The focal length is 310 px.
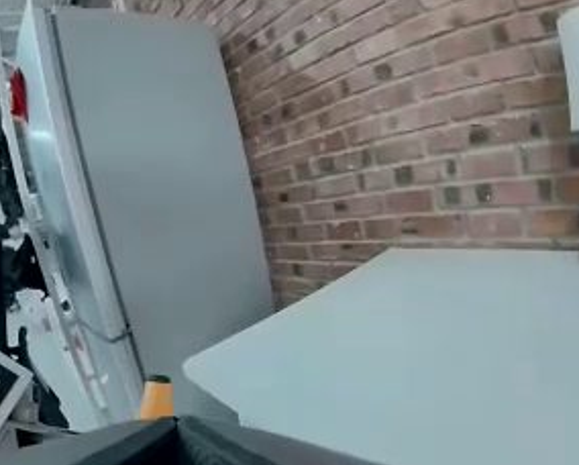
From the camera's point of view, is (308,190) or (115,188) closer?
(115,188)

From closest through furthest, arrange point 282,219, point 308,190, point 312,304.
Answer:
point 312,304
point 308,190
point 282,219

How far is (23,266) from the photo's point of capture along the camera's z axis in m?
0.825

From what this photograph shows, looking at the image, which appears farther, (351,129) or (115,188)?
(351,129)

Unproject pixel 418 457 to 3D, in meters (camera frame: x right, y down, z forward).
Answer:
(0.110, 0.162, 0.206)

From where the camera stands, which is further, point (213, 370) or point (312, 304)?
point (312, 304)

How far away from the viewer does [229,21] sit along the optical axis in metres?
0.932

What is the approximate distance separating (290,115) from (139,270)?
60.5 cm

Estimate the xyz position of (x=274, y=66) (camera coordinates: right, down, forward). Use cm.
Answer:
(-2.2, -48.8, 88.3)

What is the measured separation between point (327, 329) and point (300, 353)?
0.069 metres

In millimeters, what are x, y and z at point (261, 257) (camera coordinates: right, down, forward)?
(-84, 79, 978)

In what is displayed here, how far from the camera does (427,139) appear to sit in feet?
2.280

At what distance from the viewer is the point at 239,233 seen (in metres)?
0.911

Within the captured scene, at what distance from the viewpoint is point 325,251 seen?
934mm

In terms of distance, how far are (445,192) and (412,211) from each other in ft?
0.284

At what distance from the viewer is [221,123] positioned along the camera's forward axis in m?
0.882

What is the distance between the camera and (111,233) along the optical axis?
60.7 cm

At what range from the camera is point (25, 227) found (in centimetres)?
86.7

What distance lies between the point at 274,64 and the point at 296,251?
56.9cm

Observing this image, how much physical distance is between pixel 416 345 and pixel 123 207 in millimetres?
624

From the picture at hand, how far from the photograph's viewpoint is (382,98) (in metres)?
0.731

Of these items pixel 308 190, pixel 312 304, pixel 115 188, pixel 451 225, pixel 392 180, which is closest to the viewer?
pixel 312 304

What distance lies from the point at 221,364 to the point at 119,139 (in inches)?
22.43
